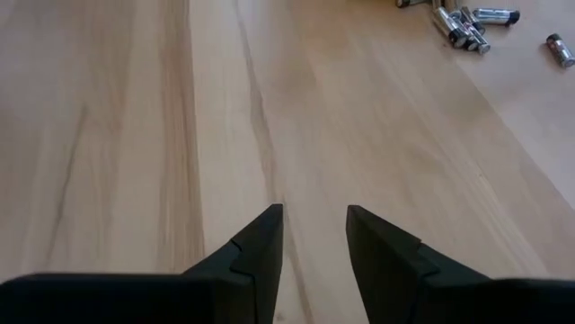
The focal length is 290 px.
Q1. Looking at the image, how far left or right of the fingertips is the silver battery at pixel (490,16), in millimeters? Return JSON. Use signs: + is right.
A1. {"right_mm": 193}

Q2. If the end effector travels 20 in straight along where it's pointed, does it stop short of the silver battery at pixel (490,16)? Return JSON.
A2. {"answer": false}

